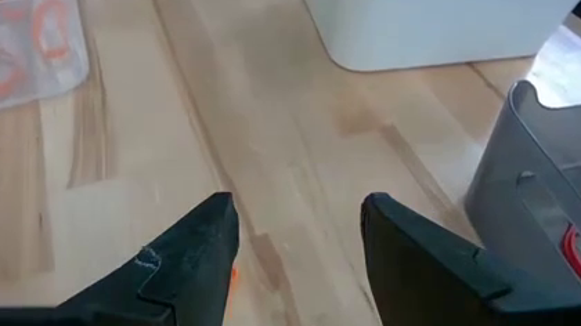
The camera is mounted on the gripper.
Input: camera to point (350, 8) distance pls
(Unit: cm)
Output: 29.6cm
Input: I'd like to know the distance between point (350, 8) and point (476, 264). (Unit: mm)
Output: 253mm
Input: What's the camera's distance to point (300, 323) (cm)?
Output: 22.2cm
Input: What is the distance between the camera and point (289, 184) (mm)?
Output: 271mm
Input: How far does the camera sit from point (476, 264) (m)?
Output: 0.073m
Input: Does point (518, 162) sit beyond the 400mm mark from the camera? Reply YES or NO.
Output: NO
